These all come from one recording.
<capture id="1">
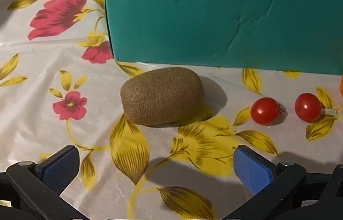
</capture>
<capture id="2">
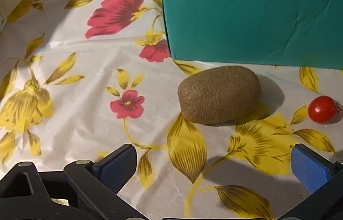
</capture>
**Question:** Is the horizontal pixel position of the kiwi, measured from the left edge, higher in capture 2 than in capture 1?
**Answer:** yes

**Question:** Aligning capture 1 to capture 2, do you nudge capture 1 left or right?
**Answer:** right

